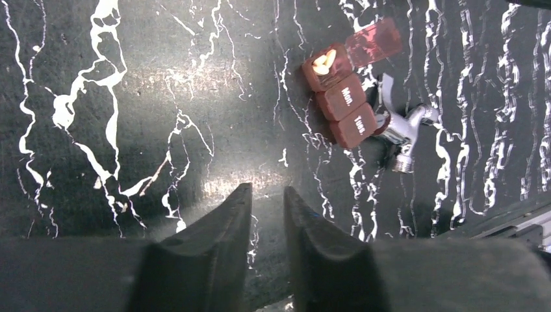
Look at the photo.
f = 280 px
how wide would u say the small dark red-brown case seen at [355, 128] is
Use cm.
2.7 centimetres.

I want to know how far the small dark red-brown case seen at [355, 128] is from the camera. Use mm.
246 millimetres.

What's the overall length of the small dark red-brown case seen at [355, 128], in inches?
1.6 inches.

